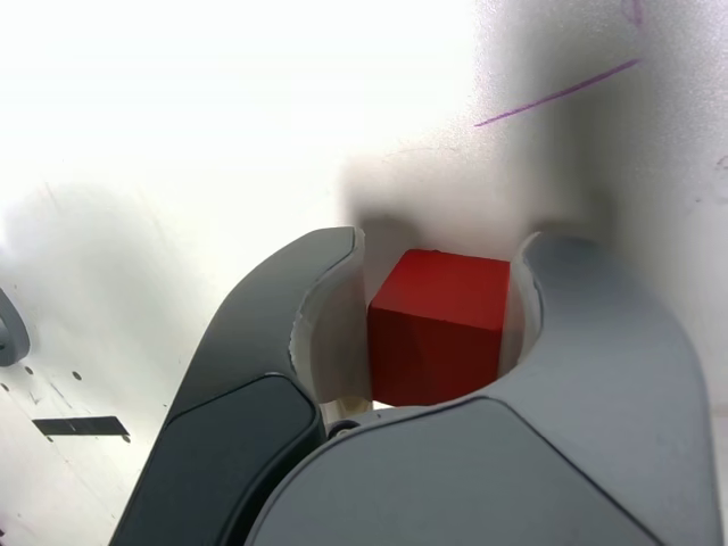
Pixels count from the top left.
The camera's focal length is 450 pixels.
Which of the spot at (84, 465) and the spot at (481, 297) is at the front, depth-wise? The spot at (481, 297).
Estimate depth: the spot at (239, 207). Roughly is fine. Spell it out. Nineteen centimetres.
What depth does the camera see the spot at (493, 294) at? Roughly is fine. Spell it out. Thirteen centimetres.
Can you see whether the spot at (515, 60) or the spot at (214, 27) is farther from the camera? The spot at (214, 27).
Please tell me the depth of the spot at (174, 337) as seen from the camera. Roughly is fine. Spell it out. Twenty-six centimetres.
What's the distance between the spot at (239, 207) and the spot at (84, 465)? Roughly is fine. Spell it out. Thirty-eight centimetres.
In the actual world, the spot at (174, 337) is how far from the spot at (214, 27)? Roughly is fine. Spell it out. Seventeen centimetres.
